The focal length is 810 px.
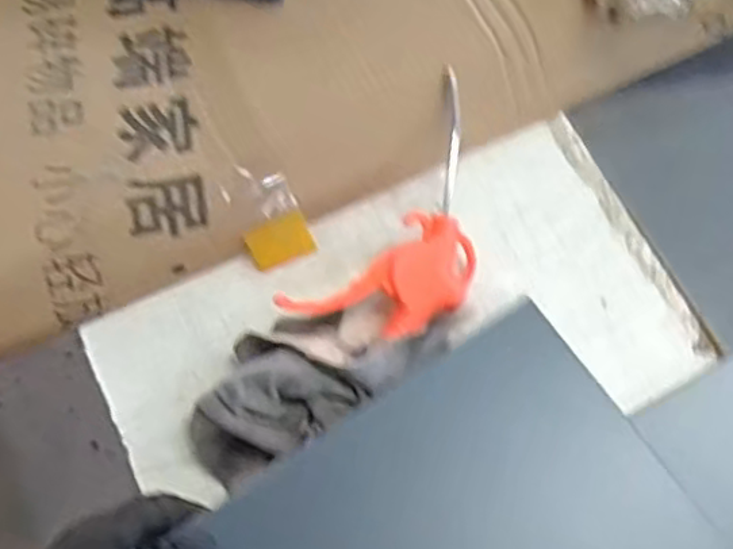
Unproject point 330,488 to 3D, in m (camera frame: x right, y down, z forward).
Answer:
(-0.021, 0.127, 0.478)

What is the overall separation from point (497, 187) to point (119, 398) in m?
0.303

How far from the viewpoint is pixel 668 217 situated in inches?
23.44

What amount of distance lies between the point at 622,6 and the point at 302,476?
14.76 inches

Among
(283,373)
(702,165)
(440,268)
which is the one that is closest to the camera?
(283,373)

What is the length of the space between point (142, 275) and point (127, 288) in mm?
14

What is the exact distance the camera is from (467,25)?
22.68 inches

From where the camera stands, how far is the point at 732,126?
0.610 meters

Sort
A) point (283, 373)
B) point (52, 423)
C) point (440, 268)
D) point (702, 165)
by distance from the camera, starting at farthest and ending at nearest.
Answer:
point (52, 423), point (702, 165), point (440, 268), point (283, 373)

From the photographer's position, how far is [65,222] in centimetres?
53.4

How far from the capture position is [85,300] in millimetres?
558

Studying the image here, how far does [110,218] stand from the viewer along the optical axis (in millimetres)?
541

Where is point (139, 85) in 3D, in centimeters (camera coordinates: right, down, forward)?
(-15.2, -12.7, 56.6)

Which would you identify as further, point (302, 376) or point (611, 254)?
point (611, 254)

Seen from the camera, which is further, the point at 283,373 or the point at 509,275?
the point at 509,275

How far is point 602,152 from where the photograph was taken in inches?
24.49

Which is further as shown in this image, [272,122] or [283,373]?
[272,122]

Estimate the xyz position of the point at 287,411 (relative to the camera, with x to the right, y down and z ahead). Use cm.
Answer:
(-5.0, 8.8, 52.2)

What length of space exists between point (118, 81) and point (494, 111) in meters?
0.261

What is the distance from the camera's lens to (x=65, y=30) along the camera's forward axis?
582mm

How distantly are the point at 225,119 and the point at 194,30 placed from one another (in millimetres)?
76

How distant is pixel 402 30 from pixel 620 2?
0.150 m

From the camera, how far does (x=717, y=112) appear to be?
61.5cm
